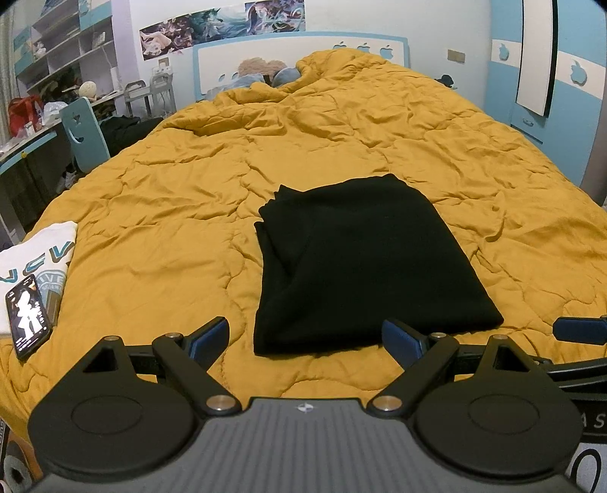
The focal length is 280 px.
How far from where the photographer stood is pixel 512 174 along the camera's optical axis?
514mm

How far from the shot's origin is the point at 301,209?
1.335 feet

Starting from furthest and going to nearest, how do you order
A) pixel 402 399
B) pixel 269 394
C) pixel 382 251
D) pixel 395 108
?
pixel 395 108, pixel 382 251, pixel 269 394, pixel 402 399

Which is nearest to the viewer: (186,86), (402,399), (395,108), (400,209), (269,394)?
(402,399)

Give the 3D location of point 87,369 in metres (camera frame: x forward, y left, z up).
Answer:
(0.065, 0.070, -0.037)

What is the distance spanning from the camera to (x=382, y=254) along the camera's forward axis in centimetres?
32.2

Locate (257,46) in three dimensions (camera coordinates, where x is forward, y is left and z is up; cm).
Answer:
(159.9, 33.1, 147.5)

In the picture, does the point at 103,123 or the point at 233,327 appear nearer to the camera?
the point at 233,327

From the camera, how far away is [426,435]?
0.046 meters

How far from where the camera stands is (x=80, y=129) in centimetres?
92.5

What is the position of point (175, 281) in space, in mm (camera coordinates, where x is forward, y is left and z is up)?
(336, 165, -35)

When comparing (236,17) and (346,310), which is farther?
(236,17)

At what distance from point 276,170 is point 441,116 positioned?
1.796 feet

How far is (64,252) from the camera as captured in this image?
38.8 cm

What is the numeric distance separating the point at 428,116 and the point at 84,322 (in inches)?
38.07

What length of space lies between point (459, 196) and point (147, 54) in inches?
91.78

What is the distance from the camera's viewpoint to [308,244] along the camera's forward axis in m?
0.325

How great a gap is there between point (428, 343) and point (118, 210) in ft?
2.082

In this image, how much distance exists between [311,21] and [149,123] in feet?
4.494

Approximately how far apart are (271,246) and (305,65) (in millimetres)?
1318

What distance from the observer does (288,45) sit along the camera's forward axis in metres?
1.606

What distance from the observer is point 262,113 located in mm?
894

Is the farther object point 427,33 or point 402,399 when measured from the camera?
point 427,33
